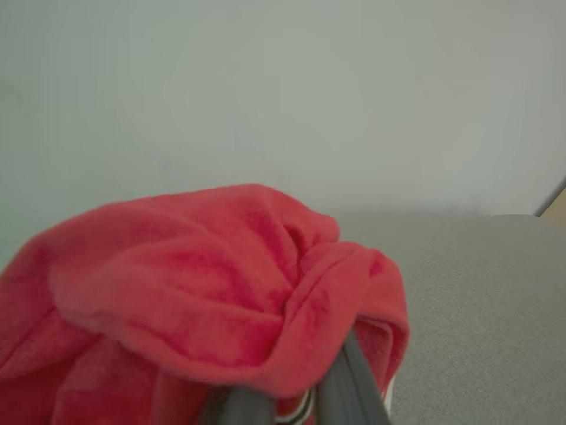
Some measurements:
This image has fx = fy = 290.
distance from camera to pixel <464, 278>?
Its depth is about 32.2 centimeters.
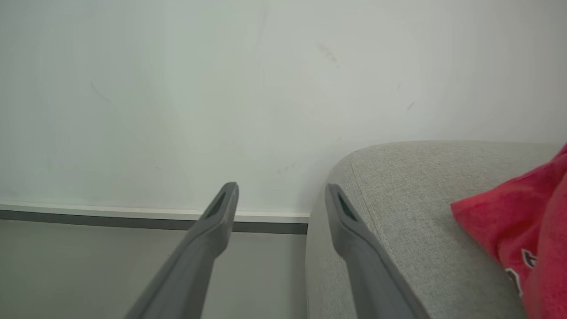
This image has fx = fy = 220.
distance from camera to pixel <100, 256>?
Its depth is about 49.4 centimeters.
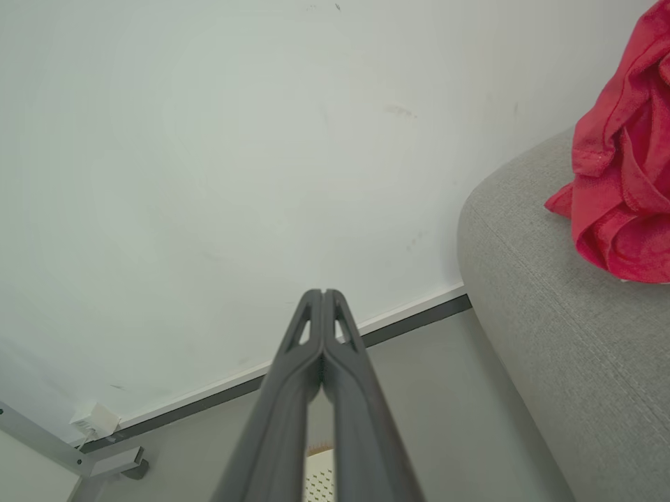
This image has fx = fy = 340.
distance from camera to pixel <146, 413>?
Its depth is about 89.9 centimeters.
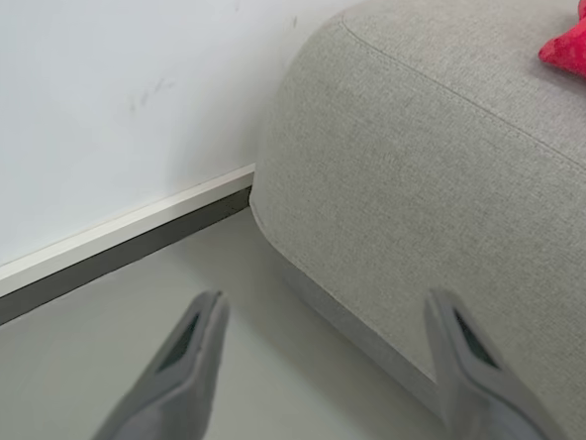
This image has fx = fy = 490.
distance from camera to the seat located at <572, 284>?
Its depth is about 31.0 centimeters.
